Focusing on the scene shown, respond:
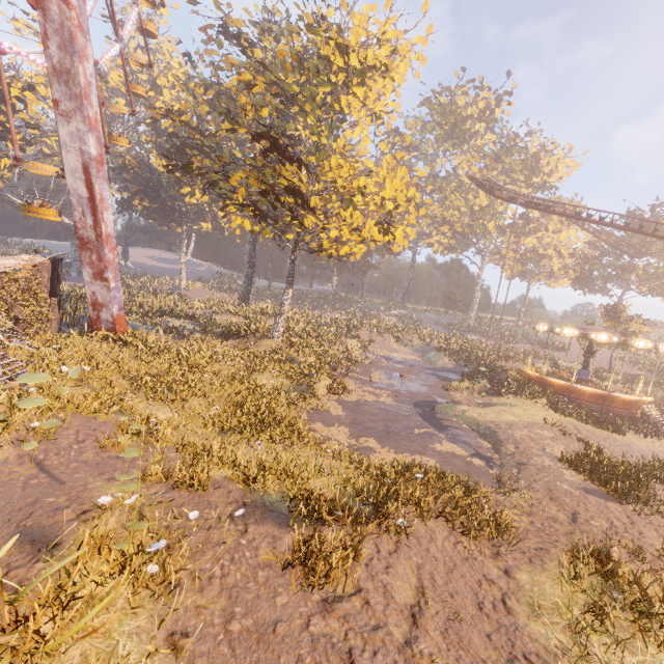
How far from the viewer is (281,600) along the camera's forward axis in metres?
4.69

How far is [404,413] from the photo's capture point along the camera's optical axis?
15867 millimetres

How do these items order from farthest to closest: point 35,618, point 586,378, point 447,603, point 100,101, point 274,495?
point 586,378, point 100,101, point 274,495, point 447,603, point 35,618

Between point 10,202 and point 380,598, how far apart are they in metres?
62.3

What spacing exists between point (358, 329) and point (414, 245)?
3601 cm

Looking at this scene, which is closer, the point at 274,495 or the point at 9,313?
the point at 274,495

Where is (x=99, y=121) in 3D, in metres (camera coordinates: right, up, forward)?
(-9.38, 8.46, 13.38)

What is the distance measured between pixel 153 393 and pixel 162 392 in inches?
38.7

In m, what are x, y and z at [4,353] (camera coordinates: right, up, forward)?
(-9.84, -0.64, 9.98)

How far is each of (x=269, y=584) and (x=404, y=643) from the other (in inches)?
78.4

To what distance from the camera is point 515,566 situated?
20.6ft

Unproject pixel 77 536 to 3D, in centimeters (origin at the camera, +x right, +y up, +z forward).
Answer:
(-377, -304, 492)

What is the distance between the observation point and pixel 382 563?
5.71 metres

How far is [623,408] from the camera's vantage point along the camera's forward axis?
862 inches

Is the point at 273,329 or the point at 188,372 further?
the point at 273,329

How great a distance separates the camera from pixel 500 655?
4574 mm

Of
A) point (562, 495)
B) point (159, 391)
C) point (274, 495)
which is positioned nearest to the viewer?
point (274, 495)

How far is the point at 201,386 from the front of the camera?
42.0ft

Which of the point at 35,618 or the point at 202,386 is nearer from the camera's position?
the point at 35,618

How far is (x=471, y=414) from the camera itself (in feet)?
55.3

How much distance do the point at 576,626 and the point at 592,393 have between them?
21907 mm

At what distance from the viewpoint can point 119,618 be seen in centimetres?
396

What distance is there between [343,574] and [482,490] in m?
5.78
